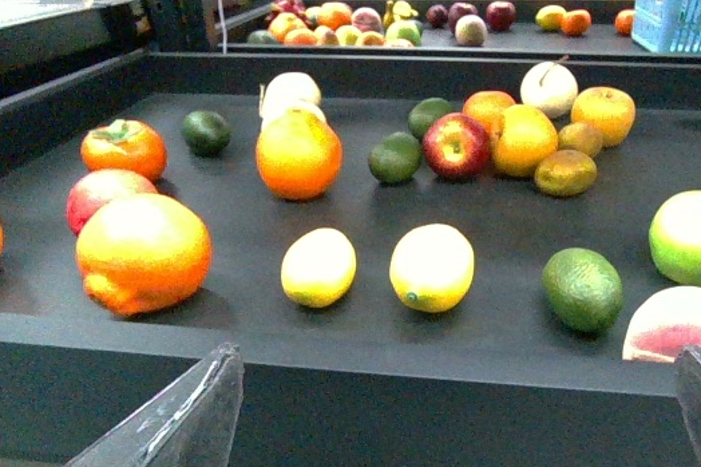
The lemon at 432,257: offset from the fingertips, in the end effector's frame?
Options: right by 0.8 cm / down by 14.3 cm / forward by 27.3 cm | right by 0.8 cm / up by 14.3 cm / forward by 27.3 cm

right by 0.8 cm / down by 14.3 cm / forward by 27.3 cm

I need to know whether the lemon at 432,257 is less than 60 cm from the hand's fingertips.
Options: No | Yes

Yes

